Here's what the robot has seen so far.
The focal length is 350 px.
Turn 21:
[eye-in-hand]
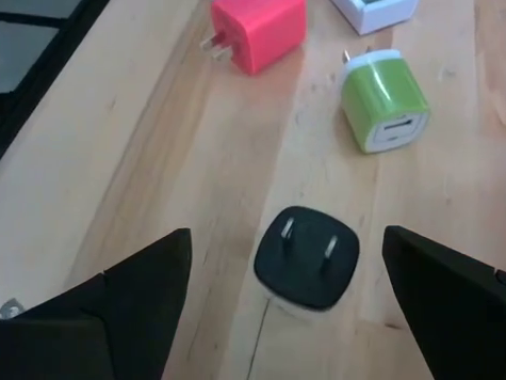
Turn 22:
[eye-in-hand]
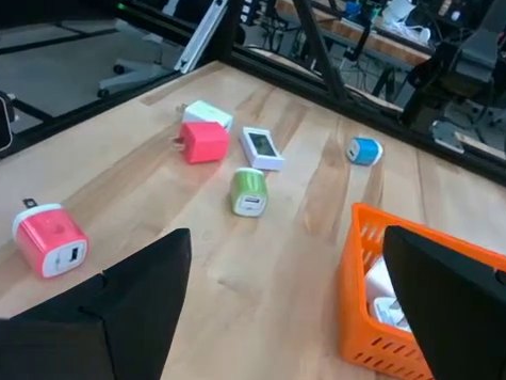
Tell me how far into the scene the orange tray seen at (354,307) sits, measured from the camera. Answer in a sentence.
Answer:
The z-distance from the camera to the orange tray seen at (354,307) is 0.214 m.
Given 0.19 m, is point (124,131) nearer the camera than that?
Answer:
no
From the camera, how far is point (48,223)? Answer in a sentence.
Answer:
Point (48,223) appears at a camera distance of 0.211 m.
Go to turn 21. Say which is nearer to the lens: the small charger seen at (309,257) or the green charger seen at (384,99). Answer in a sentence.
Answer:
Comparing the small charger seen at (309,257) with the green charger seen at (384,99), the nearer to the camera is the small charger.
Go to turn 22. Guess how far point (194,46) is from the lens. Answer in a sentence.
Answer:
The camera is separated from point (194,46) by 0.531 m.
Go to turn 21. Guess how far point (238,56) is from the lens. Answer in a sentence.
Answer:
The range from the camera to point (238,56) is 0.186 m.
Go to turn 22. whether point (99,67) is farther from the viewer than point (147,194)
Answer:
yes
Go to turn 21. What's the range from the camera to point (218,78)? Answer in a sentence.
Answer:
Seen from the camera, point (218,78) lies at a depth of 0.192 m.
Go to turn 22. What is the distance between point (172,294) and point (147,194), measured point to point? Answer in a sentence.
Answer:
As the crow flies, point (172,294) to point (147,194) is 0.220 m.
